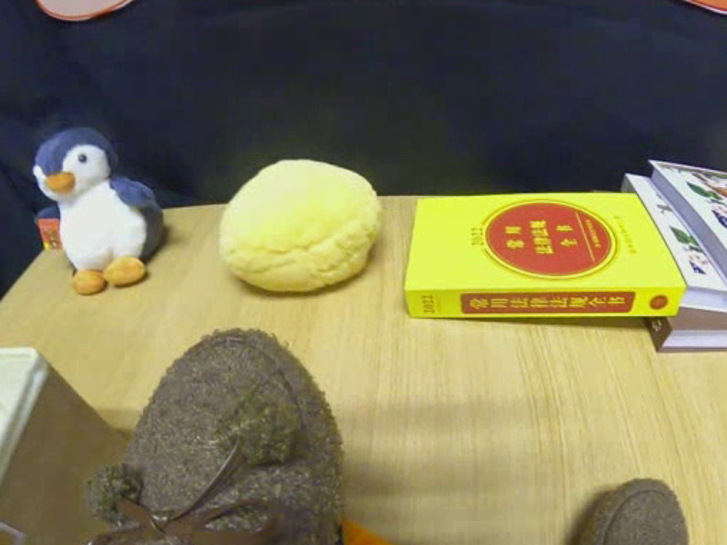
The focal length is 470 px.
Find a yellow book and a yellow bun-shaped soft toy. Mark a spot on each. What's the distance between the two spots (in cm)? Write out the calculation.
Yellow book: pixel (520, 255), depth ≈ 40.0 cm
Yellow bun-shaped soft toy: pixel (298, 226), depth ≈ 42.0 cm
Difference in the image plane ≈ 20.6 cm
Depth difference = 42.0 - 40.0 = 2.0 cm
Distance = √(difference in the image plane² + depth difference²) = √(20.6² + 2.0²) = 20.7 cm
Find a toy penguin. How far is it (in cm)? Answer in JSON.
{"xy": [108, 205], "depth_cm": 49.6}
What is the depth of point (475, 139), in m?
0.563
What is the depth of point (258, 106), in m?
0.606
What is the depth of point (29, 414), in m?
0.210
